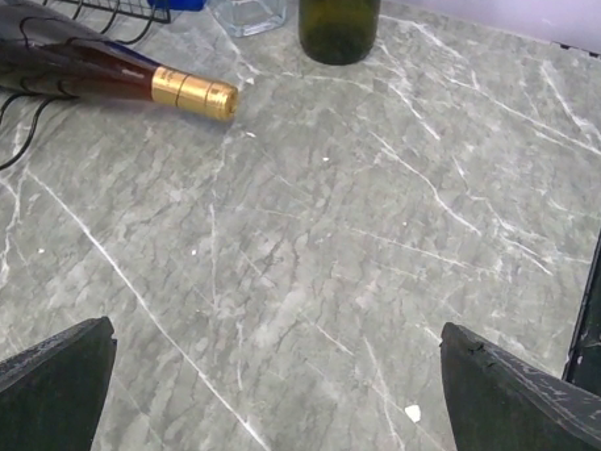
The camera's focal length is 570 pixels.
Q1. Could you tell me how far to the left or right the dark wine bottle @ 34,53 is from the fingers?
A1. 20.7 cm to the left

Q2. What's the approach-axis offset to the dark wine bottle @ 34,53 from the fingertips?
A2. ~33.2 cm

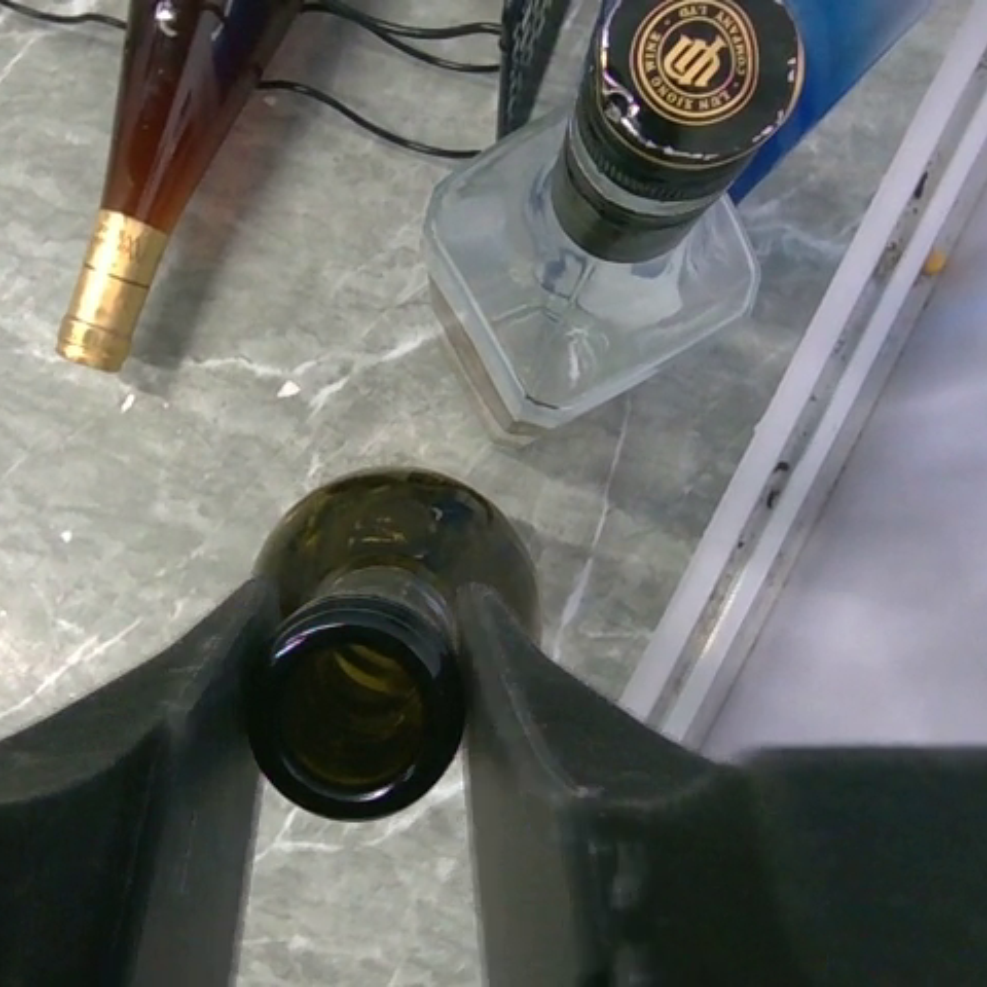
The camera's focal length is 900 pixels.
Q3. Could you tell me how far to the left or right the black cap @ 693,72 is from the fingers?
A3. 4.6 cm to the right

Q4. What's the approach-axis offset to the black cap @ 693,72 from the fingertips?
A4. ~4.0 cm

